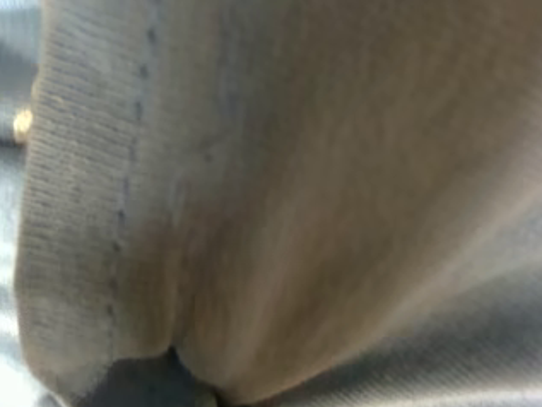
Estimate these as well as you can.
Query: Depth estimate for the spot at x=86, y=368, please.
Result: roughly 3.3 inches
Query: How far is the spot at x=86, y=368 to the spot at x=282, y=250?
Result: roughly 1.5 inches
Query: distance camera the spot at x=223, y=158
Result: roughly 2.8 inches
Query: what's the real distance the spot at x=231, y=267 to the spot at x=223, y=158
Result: roughly 0.6 inches
